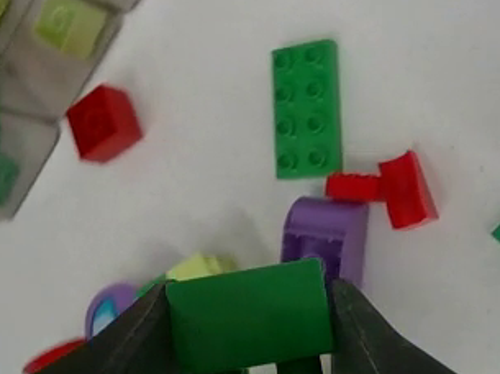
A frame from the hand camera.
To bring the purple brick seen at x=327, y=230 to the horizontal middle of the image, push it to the left.
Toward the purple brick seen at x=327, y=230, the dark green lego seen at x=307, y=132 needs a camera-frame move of 0.8 centimeters to the right, 4.5 centimeters down and 2.0 centimeters back.
